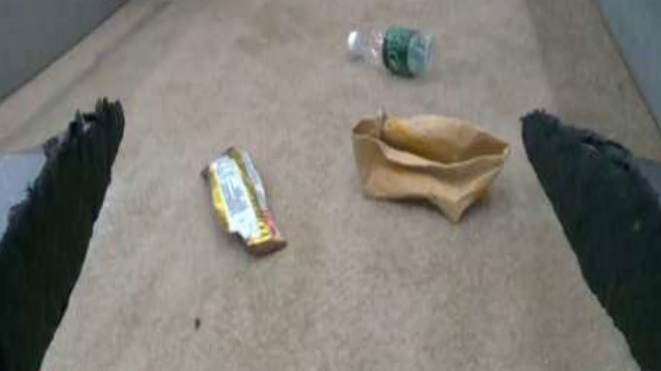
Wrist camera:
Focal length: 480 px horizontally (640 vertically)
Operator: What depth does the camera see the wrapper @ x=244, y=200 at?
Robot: Seen from the camera, the wrapper @ x=244, y=200 lies at a depth of 63.4 centimeters.
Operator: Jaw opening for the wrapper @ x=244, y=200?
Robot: Width-wise, the wrapper @ x=244, y=200 comes in at 7.2 centimeters.
